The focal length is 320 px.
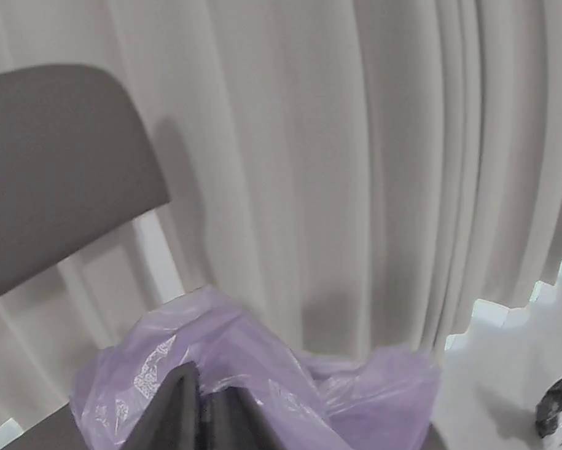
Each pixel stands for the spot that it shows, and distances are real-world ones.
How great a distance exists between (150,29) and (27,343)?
0.583 m

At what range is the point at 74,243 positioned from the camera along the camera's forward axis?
291 mm

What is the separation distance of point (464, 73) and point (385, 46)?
0.141 meters

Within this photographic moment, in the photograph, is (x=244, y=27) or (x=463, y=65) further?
(x=463, y=65)

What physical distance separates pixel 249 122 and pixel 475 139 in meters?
0.410

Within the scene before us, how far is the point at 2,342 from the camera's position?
0.442 meters

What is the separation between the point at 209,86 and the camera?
381 millimetres

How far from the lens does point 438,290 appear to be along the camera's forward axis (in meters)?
0.682

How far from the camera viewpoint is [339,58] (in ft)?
1.390

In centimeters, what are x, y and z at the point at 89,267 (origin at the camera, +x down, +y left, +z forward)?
(7.1, 28.9, 42.9)

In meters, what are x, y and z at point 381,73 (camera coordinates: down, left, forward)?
(-0.248, -0.179, 0.511)

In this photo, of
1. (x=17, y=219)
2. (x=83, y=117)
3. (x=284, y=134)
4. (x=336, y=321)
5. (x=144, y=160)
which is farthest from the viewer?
(x=336, y=321)

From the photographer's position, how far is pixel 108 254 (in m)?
0.440

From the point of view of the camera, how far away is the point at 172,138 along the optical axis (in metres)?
0.464

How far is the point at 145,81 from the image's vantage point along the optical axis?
0.424m

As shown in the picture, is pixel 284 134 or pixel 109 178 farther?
pixel 284 134

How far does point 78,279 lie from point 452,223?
0.686 metres

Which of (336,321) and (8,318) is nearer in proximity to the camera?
(8,318)

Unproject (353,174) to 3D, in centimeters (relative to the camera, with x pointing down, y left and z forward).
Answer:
(-7.7, -11.5, 50.5)

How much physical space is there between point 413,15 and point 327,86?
0.180m

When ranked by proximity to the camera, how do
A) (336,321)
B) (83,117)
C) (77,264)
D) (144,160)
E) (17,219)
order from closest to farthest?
(17,219), (83,117), (144,160), (77,264), (336,321)

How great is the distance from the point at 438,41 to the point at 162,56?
42.3cm

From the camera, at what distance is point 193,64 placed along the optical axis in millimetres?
365
